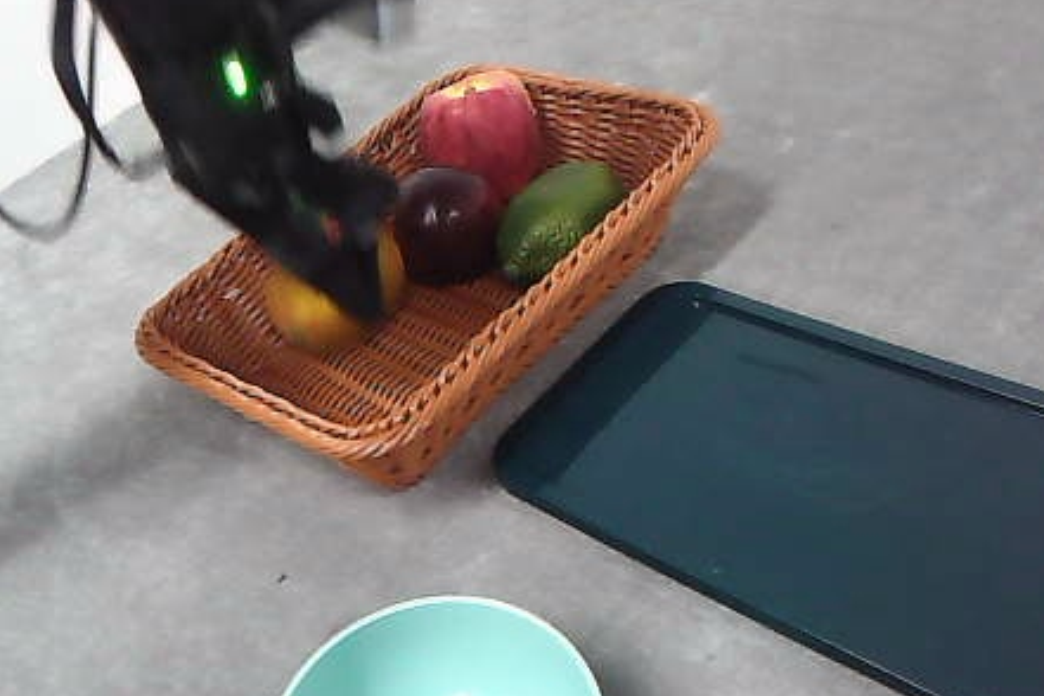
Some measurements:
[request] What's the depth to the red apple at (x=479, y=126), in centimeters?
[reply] 58.7 centimeters
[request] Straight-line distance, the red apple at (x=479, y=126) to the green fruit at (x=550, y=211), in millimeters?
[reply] 84 millimeters
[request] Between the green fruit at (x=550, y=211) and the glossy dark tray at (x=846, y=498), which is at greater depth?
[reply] the green fruit
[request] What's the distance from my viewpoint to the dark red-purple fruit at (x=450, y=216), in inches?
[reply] 22.0 inches
